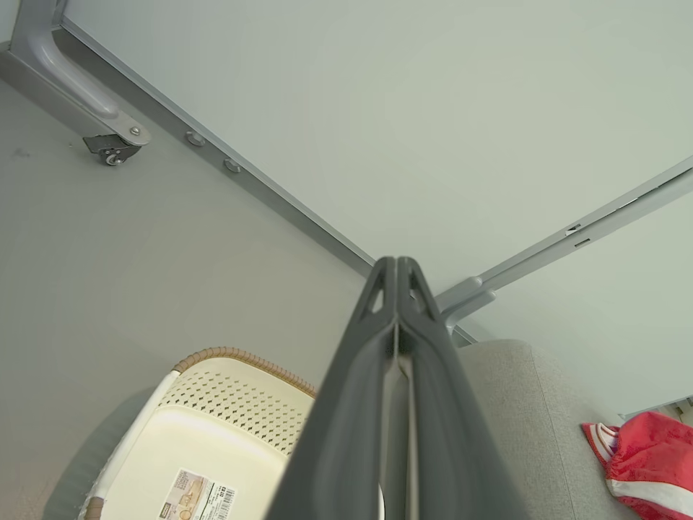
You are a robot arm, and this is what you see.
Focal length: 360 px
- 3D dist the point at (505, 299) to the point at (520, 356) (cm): 31.4
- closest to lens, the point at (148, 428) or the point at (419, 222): point at (148, 428)
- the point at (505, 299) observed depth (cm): 90.2
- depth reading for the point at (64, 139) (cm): 57.4
